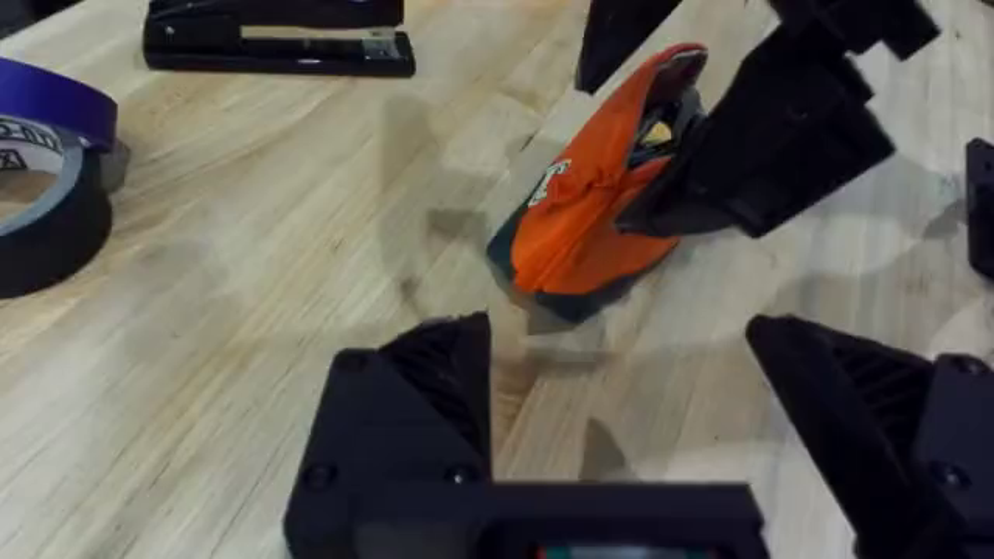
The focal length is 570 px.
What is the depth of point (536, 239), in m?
0.33
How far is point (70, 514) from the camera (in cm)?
24.6
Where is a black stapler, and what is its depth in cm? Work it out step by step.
Location: (194, 39)
Endpoints: (143, 38), (407, 38)
Size in pixels = 407 − 143 = 264 px
Real size ≈ 18.0 cm
Distance from the camera = focal length × real size / size in pixels = 570 × 18.0 / 264 = 38.9 cm
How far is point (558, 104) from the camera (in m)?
0.47
